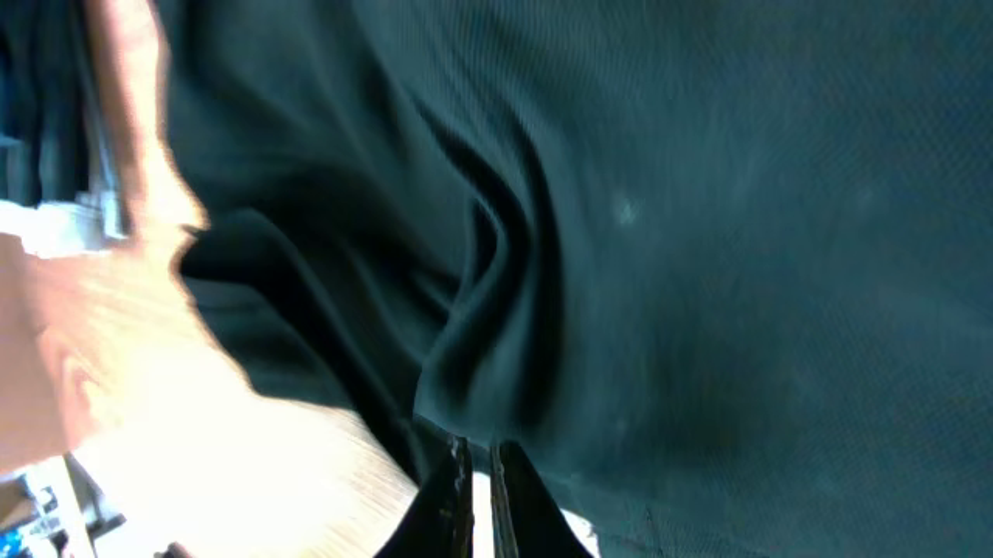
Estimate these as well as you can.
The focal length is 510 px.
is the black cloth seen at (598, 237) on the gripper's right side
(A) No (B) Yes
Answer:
B
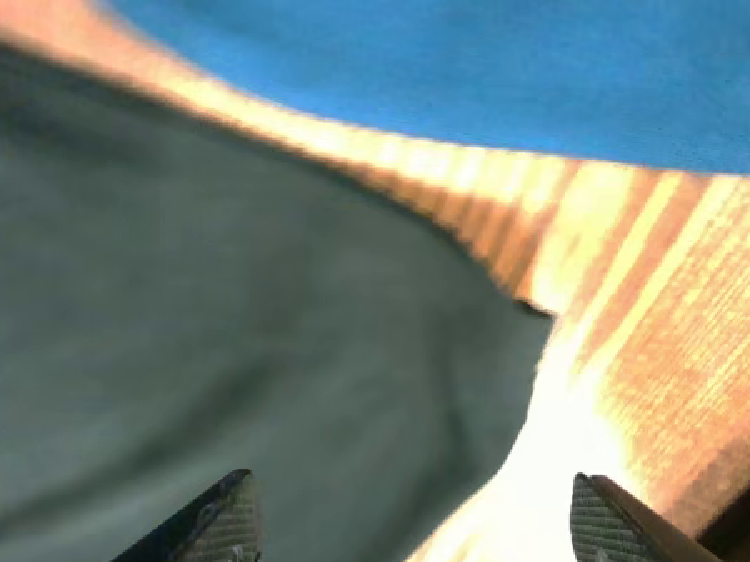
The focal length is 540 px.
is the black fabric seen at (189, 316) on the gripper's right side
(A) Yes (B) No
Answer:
B
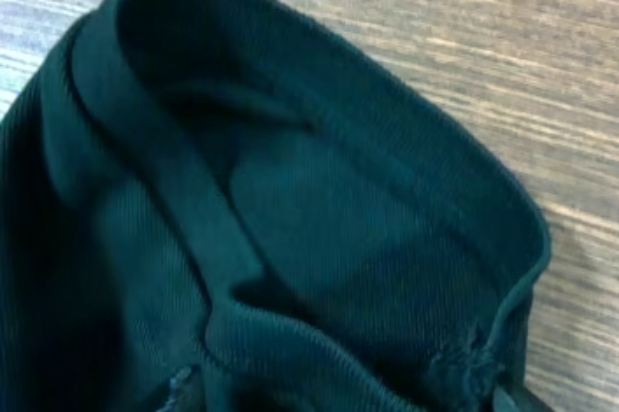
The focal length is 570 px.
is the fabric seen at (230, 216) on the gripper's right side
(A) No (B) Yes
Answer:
A
